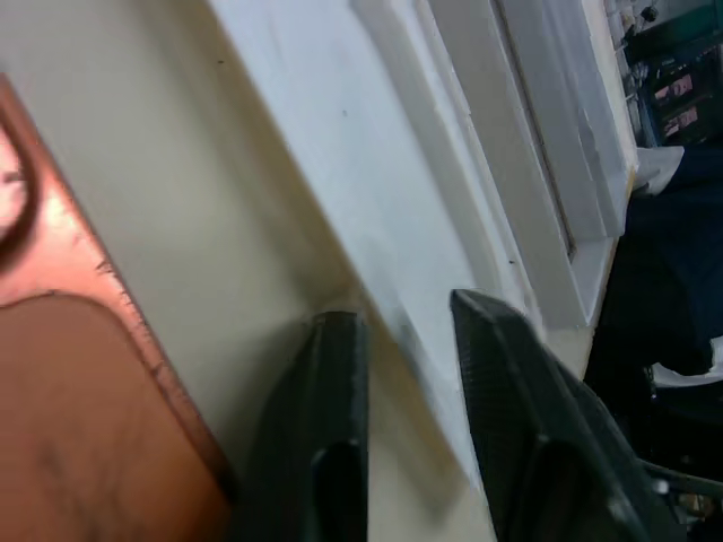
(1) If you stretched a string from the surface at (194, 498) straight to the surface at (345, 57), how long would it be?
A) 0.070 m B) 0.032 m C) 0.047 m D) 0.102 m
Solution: D
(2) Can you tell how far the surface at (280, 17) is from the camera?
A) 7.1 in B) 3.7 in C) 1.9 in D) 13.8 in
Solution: B
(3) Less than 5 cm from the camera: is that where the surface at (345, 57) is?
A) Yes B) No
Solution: B
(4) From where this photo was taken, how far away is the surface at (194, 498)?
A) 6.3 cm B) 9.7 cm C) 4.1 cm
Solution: A
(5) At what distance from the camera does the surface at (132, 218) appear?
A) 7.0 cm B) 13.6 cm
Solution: A
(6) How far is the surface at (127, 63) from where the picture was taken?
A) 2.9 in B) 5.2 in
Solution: A
